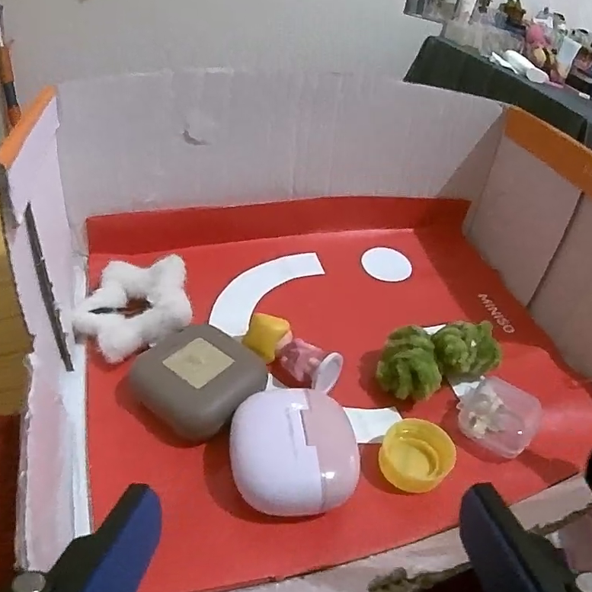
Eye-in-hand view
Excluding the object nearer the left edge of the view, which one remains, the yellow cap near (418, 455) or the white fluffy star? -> the yellow cap
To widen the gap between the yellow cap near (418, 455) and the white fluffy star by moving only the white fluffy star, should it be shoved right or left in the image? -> left
